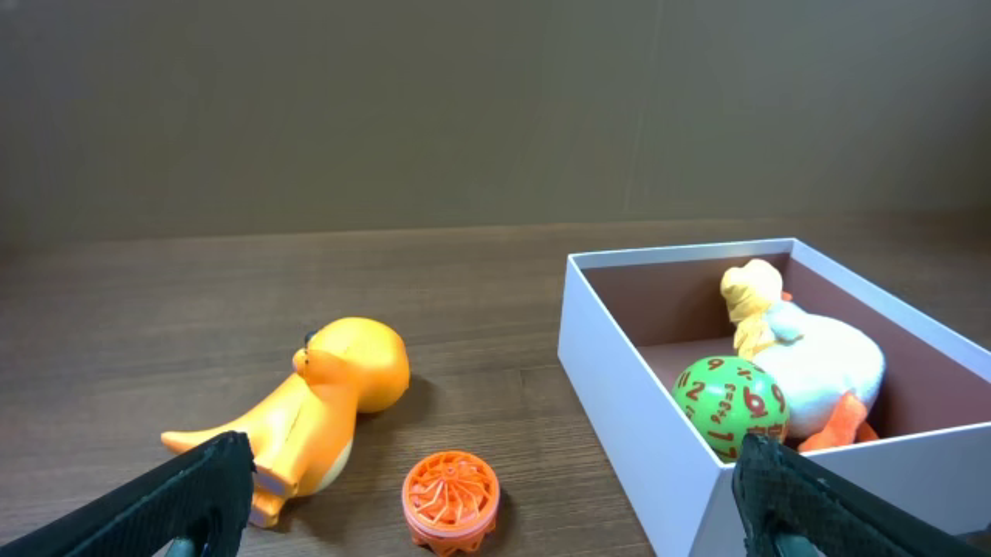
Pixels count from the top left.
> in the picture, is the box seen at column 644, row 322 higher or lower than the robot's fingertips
Higher
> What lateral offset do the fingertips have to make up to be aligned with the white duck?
Right by 7.7 inches
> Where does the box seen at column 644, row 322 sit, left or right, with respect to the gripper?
Right
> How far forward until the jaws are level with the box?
Roughly 11.0 inches
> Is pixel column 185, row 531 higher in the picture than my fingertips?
Nope
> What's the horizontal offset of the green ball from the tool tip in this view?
Right by 5.1 inches
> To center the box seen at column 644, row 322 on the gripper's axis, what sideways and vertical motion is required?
Right by 4.7 inches; down by 5.4 inches
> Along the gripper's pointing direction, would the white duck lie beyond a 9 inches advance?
Nope
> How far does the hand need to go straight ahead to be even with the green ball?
Roughly 6.0 inches
